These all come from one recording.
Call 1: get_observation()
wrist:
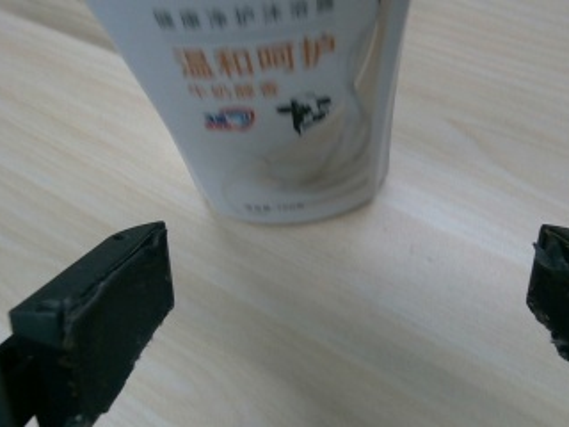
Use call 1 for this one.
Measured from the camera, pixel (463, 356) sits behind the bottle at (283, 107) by 34 mm.
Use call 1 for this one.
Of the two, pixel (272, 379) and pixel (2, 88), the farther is pixel (2, 88).
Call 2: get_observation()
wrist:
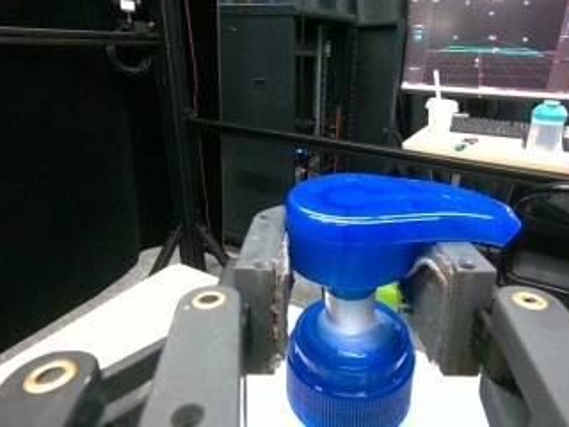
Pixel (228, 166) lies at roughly 1806 mm from the camera.
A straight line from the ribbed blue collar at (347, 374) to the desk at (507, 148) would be 1298 mm long.
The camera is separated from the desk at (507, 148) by 1162 mm.
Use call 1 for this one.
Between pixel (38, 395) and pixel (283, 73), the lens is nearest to pixel (38, 395).
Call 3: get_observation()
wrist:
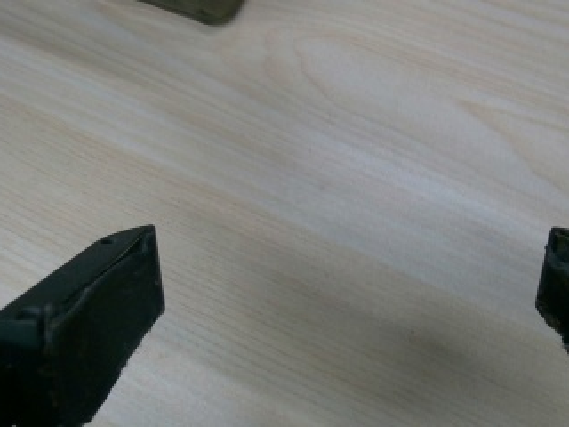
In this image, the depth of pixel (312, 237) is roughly 135 mm.
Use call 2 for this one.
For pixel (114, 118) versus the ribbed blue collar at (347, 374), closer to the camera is the ribbed blue collar at (347, 374).
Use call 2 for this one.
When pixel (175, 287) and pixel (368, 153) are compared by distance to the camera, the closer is pixel (175, 287).
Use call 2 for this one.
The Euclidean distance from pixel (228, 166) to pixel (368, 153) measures 843 mm.
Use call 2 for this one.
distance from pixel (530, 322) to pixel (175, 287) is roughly 703 mm
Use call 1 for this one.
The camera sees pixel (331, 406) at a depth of 170 mm.
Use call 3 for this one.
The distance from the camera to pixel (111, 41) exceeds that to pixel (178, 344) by 38 mm.
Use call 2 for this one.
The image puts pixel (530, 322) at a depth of 60 mm.
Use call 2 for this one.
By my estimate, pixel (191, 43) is 1447 mm from the camera.
